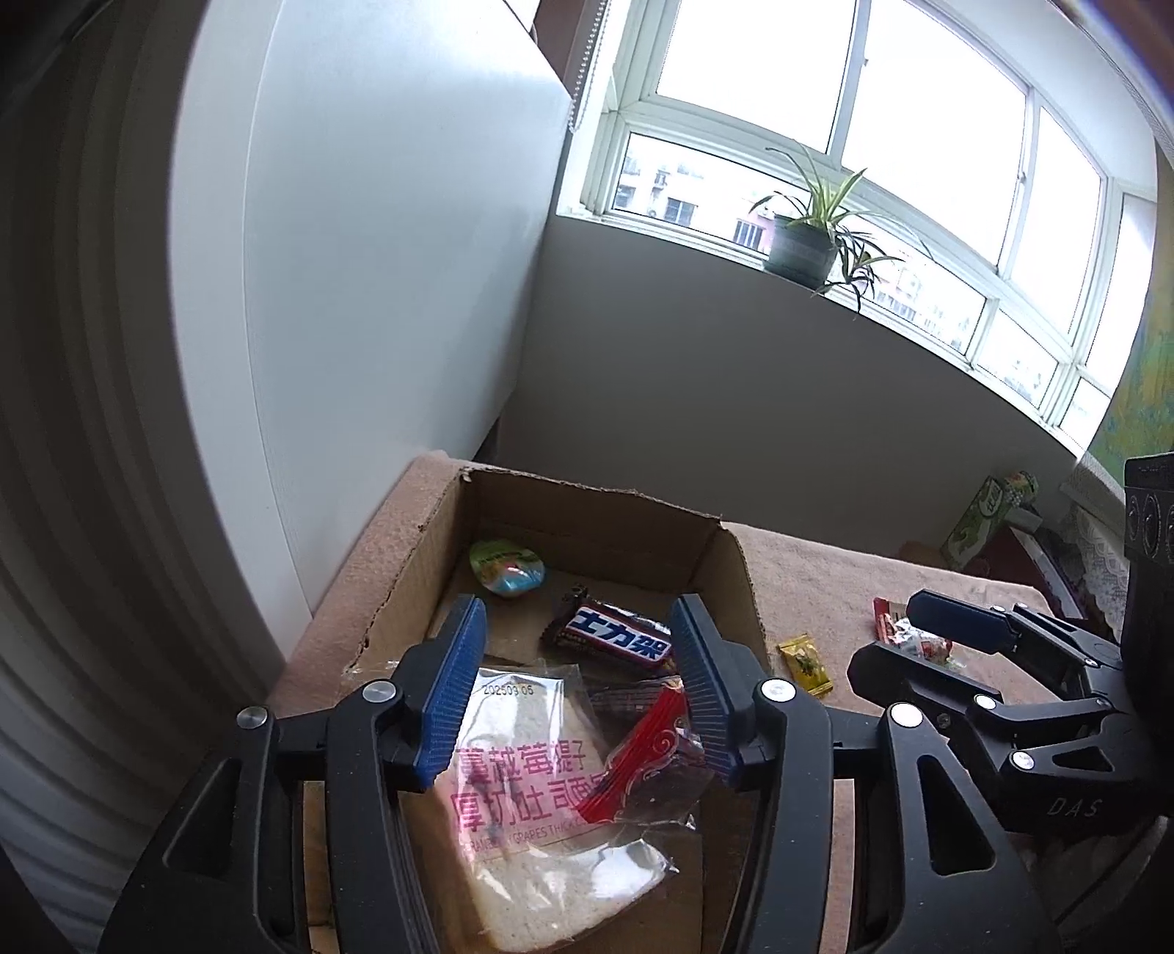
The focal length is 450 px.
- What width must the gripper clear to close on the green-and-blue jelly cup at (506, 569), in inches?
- 1.8 in
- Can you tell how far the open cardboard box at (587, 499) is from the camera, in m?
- 0.267 m
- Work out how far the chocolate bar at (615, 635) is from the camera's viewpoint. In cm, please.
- 22.8 cm
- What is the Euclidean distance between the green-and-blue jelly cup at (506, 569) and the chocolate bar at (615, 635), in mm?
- 72 mm
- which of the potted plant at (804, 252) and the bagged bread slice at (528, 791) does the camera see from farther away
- the potted plant
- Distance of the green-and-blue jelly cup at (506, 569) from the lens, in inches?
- 10.0 in
